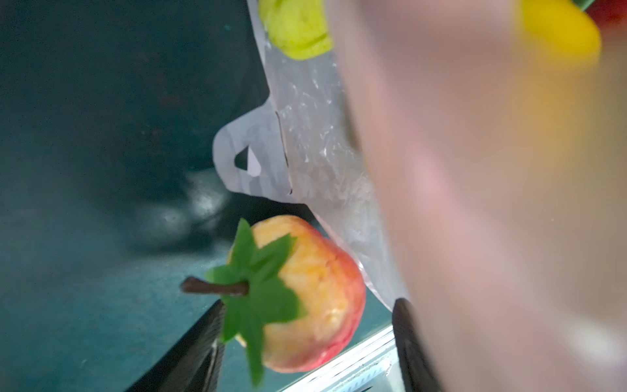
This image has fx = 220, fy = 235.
**Question:** Is it the case that the point at x=154, y=330 is closer to the camera than the point at x=71, y=81? (Y/N)
**Answer:** N

**Question:** What's the camera's distance to the point at x=138, y=361?
**Answer:** approx. 12.0 cm

**Question:** Depth of the point at x=361, y=278 from the viewer?
**Answer:** approx. 10.2 cm

